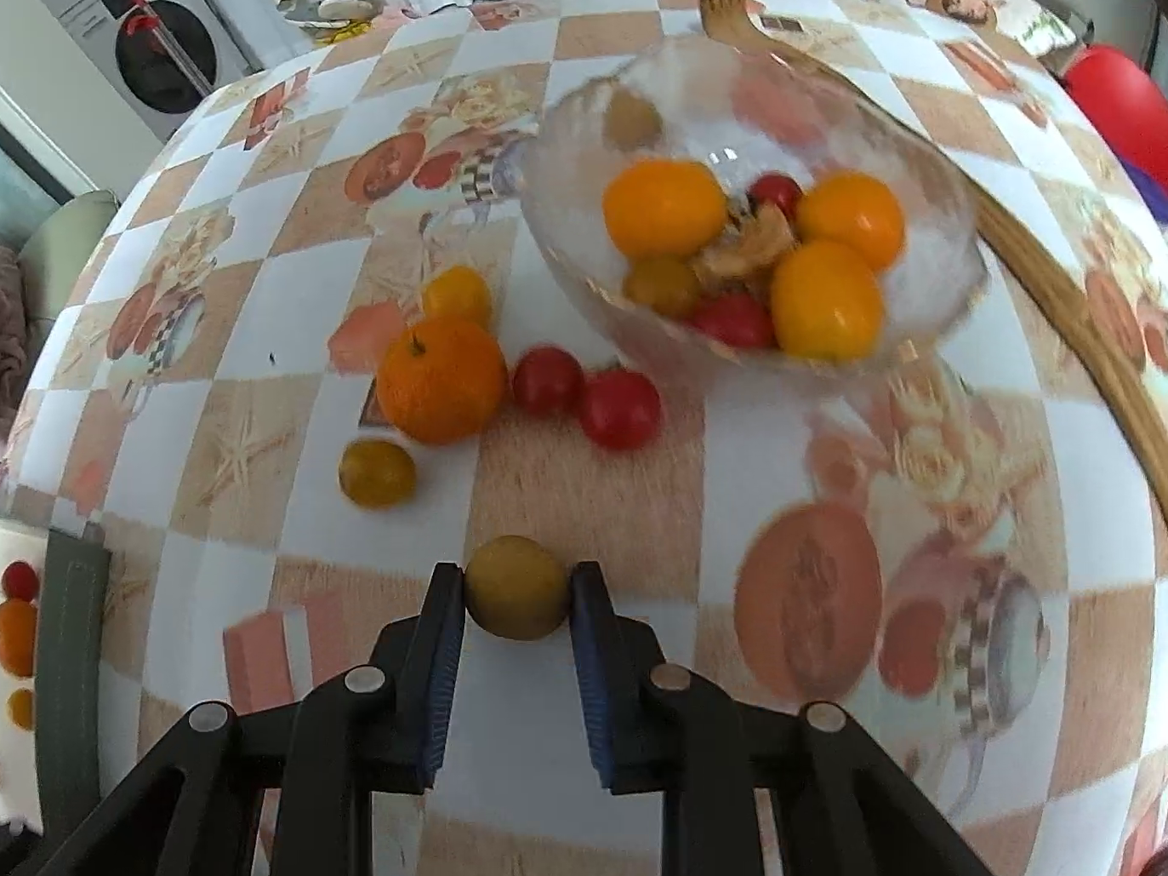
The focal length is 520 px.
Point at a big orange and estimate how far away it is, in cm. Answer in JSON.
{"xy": [443, 376], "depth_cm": 13.0}
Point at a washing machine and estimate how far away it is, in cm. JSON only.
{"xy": [169, 92], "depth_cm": 125.0}
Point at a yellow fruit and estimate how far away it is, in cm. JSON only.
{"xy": [826, 303], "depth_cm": 10.5}
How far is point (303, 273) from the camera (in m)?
0.203
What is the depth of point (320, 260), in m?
0.203
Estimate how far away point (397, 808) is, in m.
0.117
